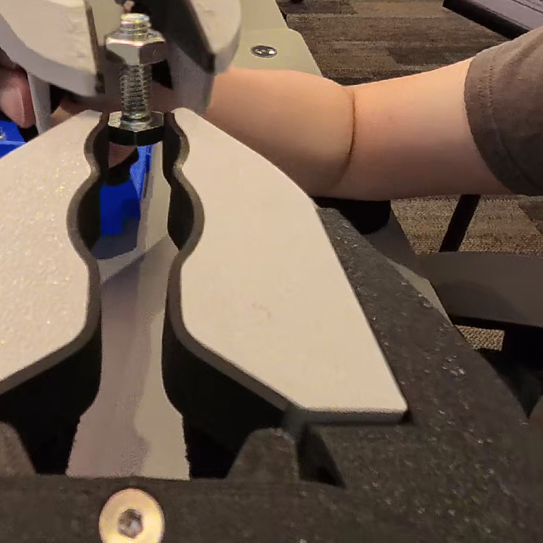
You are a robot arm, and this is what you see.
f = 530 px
**Question:** Depth to the point at (258, 489), please.
**Answer:** 5.9cm

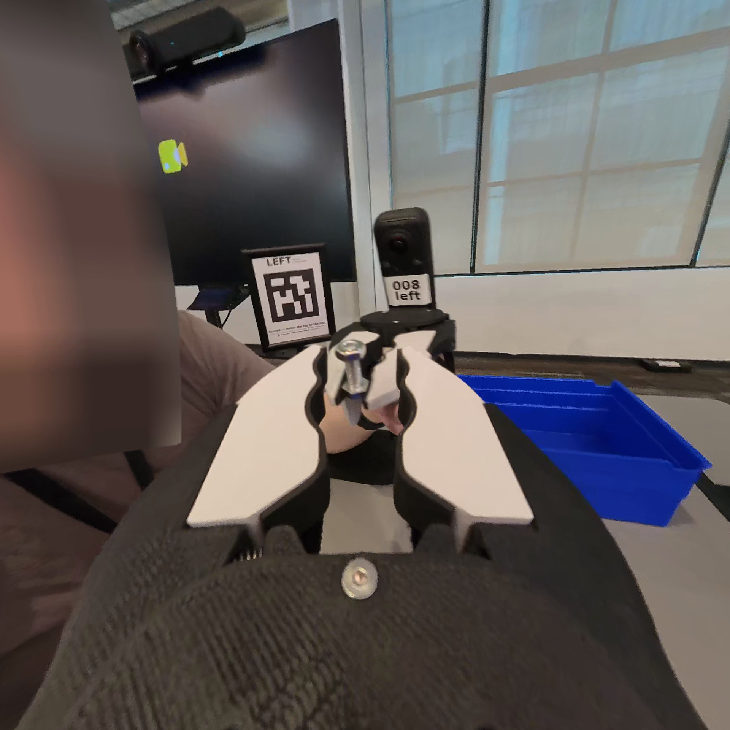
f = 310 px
**Question:** Depth to the point at (685, 84), please.
**Answer:** 198.9cm

